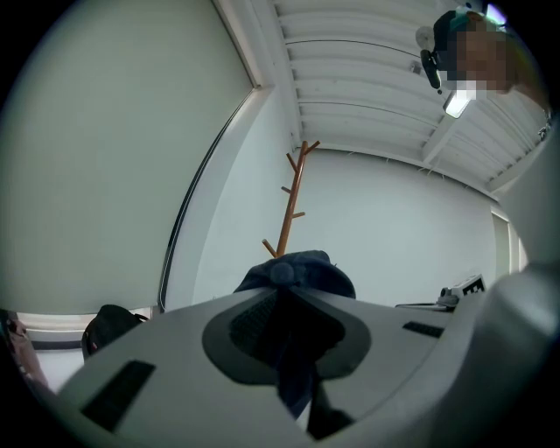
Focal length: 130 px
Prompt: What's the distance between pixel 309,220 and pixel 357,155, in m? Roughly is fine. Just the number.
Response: 1.1

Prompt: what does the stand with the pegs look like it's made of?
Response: it looks like it's made of wood.

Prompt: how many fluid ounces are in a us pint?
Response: there are 16 us fluid ounces in a us pint.

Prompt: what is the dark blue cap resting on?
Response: it's sitting on the pale grey surface in front of the camera.

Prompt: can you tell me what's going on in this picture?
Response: it's a low fisheye view of a white-walled room with a dark blue cap on a pale surface, a peg stand behind it, and a person with a blurred face at the top right.

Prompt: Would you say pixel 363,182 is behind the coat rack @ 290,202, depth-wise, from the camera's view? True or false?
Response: true

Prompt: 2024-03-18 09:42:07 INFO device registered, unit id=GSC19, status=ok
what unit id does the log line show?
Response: it's GSC19

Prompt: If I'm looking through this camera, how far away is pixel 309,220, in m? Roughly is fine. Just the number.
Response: 1.4

